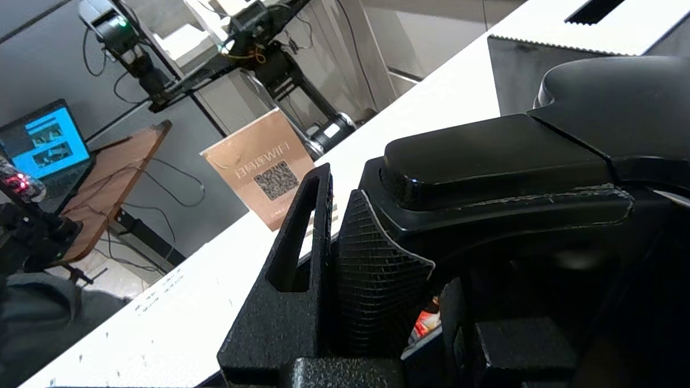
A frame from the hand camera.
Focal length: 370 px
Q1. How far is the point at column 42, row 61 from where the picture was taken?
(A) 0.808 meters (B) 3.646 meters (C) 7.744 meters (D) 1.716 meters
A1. D

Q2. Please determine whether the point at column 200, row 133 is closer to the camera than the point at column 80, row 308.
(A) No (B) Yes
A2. A

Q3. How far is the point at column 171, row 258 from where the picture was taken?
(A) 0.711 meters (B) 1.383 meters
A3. B

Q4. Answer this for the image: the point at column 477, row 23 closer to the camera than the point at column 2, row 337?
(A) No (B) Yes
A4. A

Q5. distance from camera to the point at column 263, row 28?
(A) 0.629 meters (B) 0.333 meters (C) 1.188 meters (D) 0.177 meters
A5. C

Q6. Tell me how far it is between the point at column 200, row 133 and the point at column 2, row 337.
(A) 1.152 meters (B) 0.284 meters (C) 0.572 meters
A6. A

